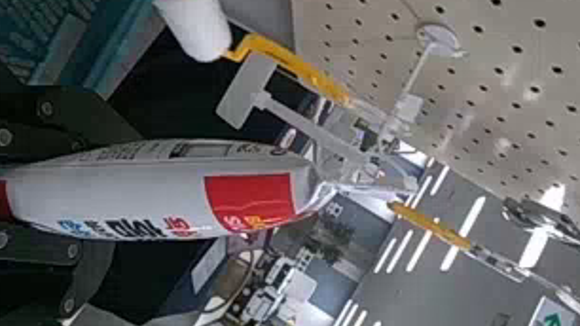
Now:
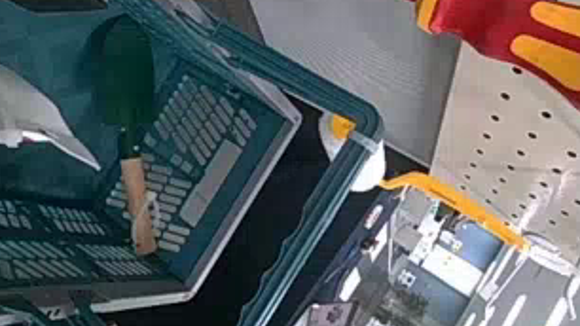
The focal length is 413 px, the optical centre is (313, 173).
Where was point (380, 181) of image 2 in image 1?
[224, 51]
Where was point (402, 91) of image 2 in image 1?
out of view
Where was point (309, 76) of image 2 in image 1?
out of view
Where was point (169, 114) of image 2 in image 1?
out of view
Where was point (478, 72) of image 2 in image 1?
out of view
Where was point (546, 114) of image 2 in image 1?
out of view
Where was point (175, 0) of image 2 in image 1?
out of view
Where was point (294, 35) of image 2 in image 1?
out of view
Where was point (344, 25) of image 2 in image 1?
out of view
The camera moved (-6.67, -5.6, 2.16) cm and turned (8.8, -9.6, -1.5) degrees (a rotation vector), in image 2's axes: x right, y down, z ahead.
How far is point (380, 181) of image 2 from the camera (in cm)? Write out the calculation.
In image 1: (224, 51)
Lens distortion: small
With the camera's turn undone = (224, 51) rotated by (-8.8, 9.6, 1.5) degrees = (299, 118)
Disparity in x = 299 - 380 = -81 px
Pixels from centre = 299 - 313 = -14 px
Depth = (focal length * move right - pixels from centre * move ahead) / disparity = (413 * (-6.67) - (-14) * 2.16) / (-81) = (-2754.71 - (-30.24)) / (-81) = -2724.47 / (-81) = 33.6 cm
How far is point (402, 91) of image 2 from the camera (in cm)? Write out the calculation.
In image 1: out of view, so can't triangulate
Depth: about 41.9 cm
